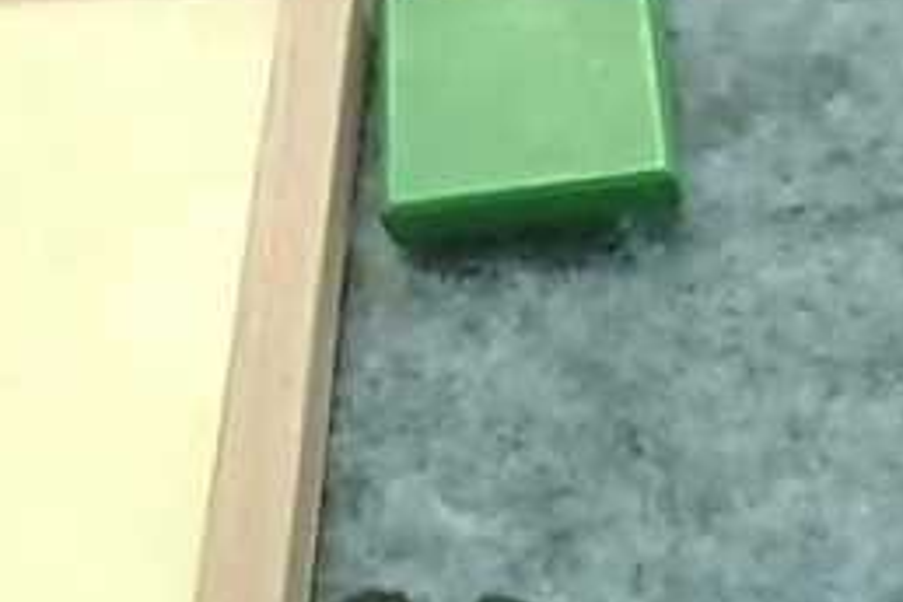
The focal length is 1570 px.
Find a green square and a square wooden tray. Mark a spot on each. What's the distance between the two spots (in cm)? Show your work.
Green square: at (526, 68), depth ≈ 18.7 cm
Square wooden tray: at (54, 103), depth ≈ 20.7 cm
Offset across the image ≈ 6.2 cm
Depth offset = 20.7 − 18.7 = 2.0 cm
Total distance = √(offset across the image² + depth offset²) = √(6.2² + 2.0²) = 6.5 cm
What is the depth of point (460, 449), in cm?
17.9
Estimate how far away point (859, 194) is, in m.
0.18
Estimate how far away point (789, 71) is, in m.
0.19
